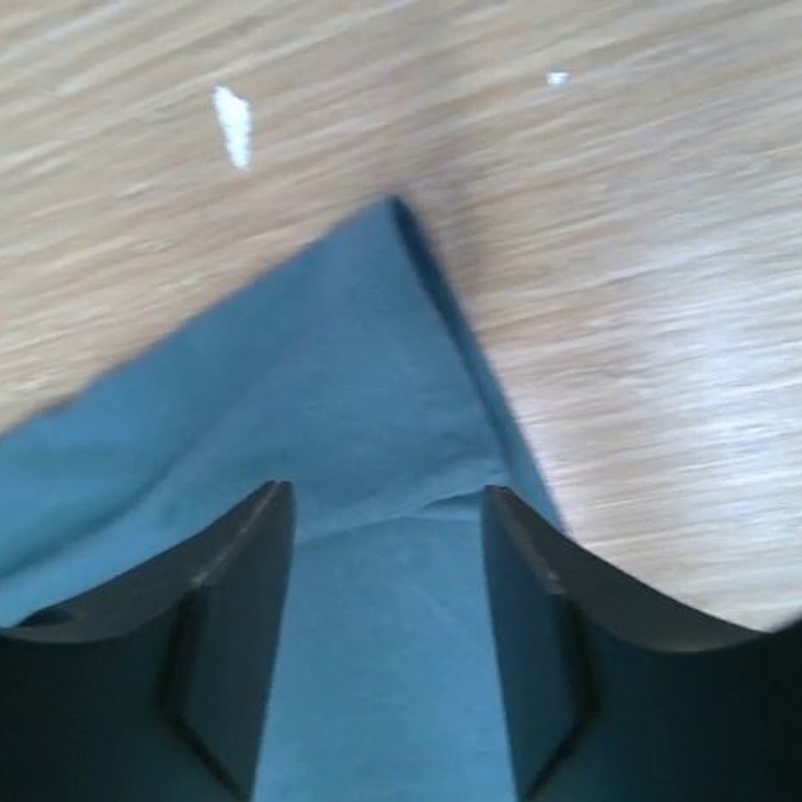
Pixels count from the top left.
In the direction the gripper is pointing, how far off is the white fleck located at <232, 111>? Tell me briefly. 166 mm in the pointing direction.
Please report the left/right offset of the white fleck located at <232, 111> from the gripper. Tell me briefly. Roughly 59 mm left for the white fleck located at <232, 111>.
